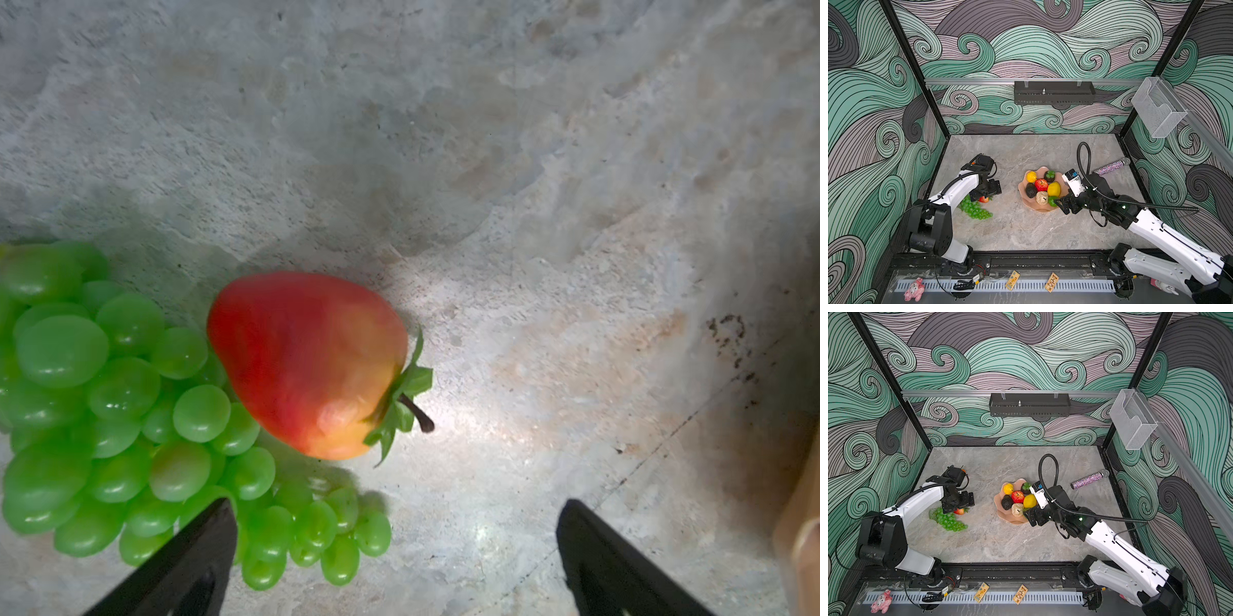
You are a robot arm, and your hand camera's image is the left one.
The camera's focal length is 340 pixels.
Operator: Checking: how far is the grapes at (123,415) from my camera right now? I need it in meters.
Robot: Depth: 0.099 meters.
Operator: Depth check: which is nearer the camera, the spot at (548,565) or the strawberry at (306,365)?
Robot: The strawberry at (306,365) sits closer.
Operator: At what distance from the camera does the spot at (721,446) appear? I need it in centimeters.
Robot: Somewhere near 18.6 centimeters.
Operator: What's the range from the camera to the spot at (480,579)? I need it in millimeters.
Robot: Somewhere near 196 millimeters.
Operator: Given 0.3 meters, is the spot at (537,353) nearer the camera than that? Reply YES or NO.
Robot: YES
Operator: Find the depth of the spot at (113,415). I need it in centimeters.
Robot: Around 9.8 centimeters.
